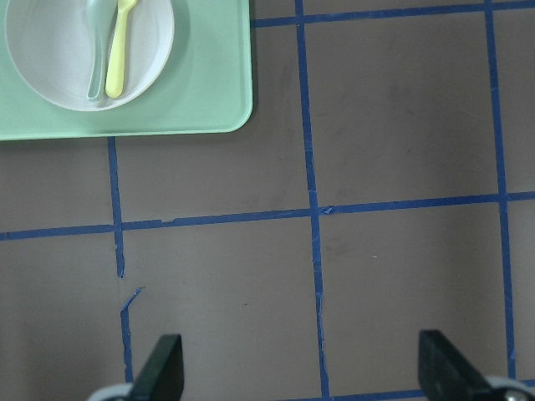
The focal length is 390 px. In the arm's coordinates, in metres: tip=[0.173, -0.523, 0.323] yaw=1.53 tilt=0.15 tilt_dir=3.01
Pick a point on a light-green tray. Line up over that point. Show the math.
Light-green tray: pixel (201, 93)
Going straight down, the gripper lands at: (278, 261)
Error right in the image: about -0.091 m
Error up in the image: about 0.208 m
Image right, in the arm's axes = (cos(yaw), sin(yaw)) = (cos(1.53), sin(1.53)) = (0.041, 0.999)
Image up, in the arm's axes = (-sin(yaw), cos(yaw)) = (-0.999, 0.041)
Move = error right * image right + error up * image up = -0.091 * (0.041, 0.999) + 0.208 * (-0.999, 0.041) = (-0.212, -0.082) m
New position = tip + move = (0.173, -0.523) + (-0.212, -0.082) = (-0.039, -0.605) m
Distance to move = sqrt((-0.212)^2 + (-0.082)^2) = 0.227 m
Lined up already (within 0.02 m)? 0.227 >= 0.02, so no
